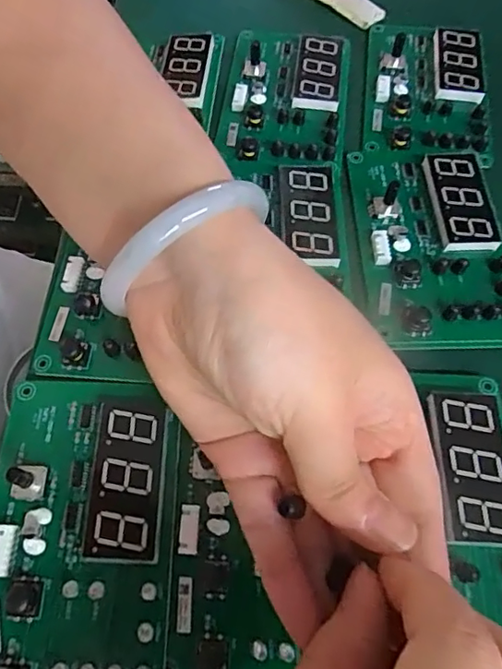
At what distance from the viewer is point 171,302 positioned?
16.5 cm

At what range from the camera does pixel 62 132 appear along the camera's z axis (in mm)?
189

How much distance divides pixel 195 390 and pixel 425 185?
0.202 meters

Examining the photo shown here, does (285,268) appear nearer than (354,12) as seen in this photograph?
Yes

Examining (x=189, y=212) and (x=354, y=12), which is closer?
(x=189, y=212)

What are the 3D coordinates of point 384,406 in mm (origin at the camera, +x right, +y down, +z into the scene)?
(41, 21, 177)

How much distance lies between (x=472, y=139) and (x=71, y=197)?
245 millimetres

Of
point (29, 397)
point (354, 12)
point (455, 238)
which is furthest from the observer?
point (354, 12)

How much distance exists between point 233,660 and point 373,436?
104 millimetres

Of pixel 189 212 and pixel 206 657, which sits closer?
pixel 189 212

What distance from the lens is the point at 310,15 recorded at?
38.1 centimetres

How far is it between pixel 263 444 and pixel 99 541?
0.083 metres

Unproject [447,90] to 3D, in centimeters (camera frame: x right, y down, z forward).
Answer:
(12.4, -15.5, 33.3)

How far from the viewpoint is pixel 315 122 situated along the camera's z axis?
32.0 centimetres

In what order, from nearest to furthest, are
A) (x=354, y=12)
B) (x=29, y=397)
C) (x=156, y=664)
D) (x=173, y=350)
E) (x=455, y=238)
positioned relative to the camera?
(x=173, y=350)
(x=156, y=664)
(x=29, y=397)
(x=455, y=238)
(x=354, y=12)

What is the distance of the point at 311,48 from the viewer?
1.111 feet

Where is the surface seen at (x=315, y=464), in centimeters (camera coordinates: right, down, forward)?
(1.8, 3.7, 16.7)

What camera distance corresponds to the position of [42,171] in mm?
210

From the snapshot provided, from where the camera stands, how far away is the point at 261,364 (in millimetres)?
152

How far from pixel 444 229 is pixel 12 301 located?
1.042 ft

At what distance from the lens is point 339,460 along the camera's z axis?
167 millimetres

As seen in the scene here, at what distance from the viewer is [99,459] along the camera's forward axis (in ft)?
0.756

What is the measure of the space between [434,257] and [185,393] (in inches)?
6.66
